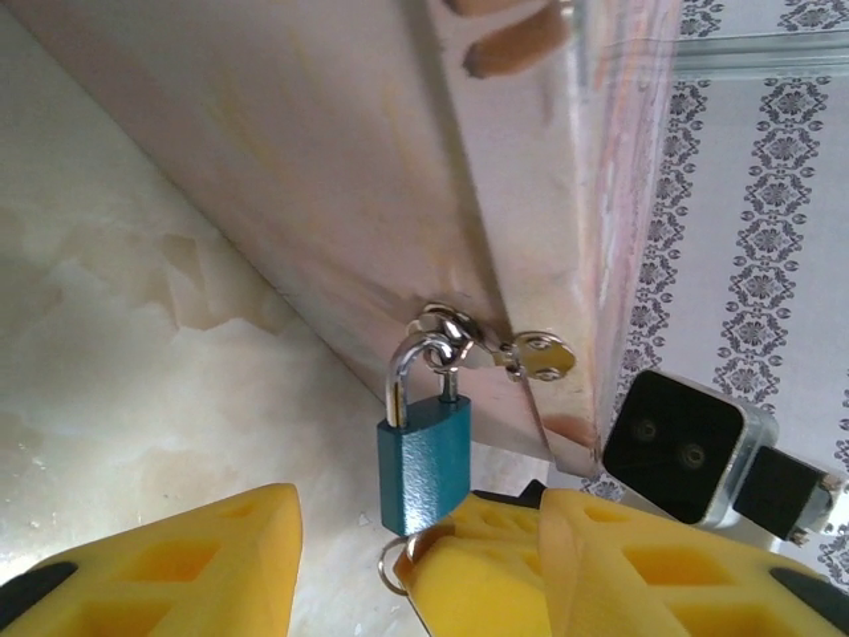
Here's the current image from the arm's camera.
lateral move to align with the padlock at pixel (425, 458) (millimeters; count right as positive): +1
